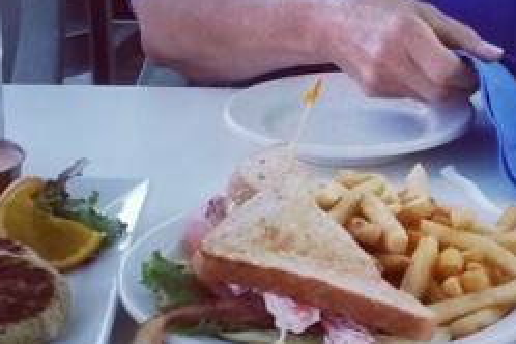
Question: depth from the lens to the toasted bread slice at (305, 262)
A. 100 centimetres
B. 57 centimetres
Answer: A.

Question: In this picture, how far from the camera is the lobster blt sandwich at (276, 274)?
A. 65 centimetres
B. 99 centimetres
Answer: B.

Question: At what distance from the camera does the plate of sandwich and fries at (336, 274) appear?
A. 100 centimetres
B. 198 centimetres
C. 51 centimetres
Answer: A.

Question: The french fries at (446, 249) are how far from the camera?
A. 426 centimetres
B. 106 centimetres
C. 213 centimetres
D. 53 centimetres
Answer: B.

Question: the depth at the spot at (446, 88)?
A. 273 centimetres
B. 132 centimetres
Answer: B.

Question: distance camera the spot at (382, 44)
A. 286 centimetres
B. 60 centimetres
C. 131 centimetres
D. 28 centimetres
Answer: C.

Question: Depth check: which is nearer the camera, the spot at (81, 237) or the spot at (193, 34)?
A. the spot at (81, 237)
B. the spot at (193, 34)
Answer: A.

